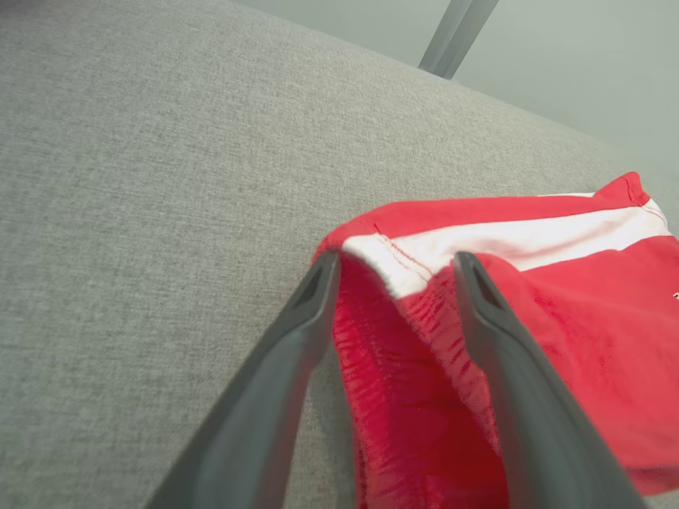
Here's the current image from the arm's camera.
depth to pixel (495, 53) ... 23 in
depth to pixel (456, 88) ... 13 in
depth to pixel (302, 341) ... 3 in
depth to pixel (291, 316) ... 3 in
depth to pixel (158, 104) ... 7 in
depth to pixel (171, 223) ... 6 in
